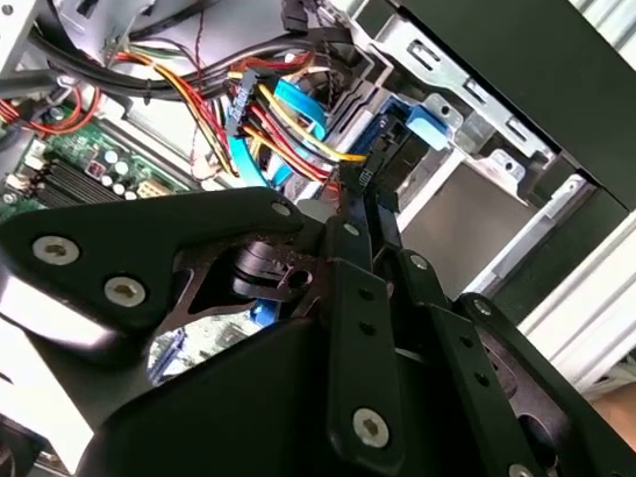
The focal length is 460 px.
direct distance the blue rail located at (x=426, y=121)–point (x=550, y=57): 4.8 centimeters
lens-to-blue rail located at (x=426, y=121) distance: 17.6 centimeters
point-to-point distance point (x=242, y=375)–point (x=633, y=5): 39.0 centimeters
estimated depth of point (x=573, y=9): 15.4 centimeters
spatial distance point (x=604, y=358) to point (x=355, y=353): 45.6 centimeters
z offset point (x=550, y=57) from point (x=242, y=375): 8.8 centimeters
